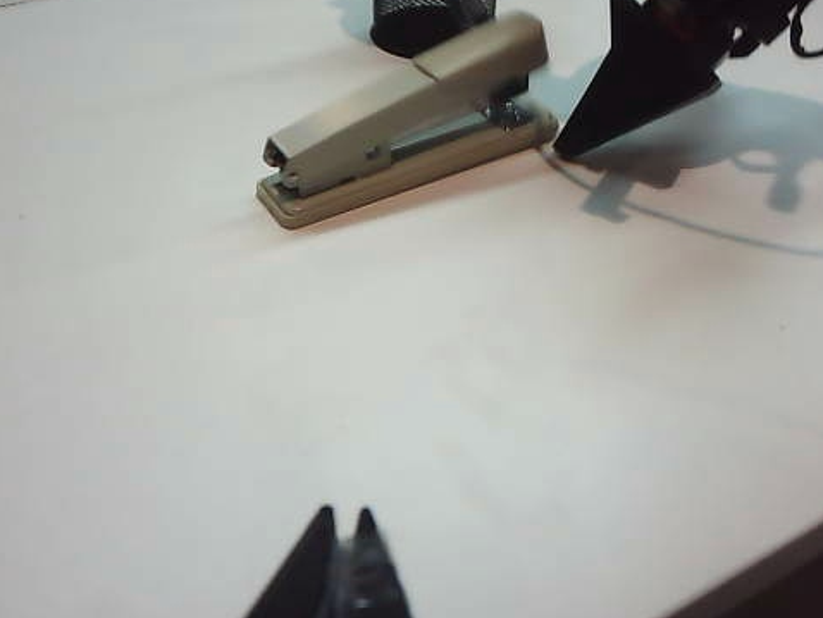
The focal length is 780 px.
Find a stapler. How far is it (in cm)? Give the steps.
Location: (448, 114)
Edge pixels: (272, 166), (525, 79)
Span in pixels = sqrt((525 - 272)^2 + (166 - 79)^2) = 268 px
Physical span: about 13.0 cm
Distance = focal length * physical span / span in pixels = 780 * 13.0 / 268 = 37.8 cm
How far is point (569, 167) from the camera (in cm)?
39.2
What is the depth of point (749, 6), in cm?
33.8
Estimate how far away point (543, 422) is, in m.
0.264
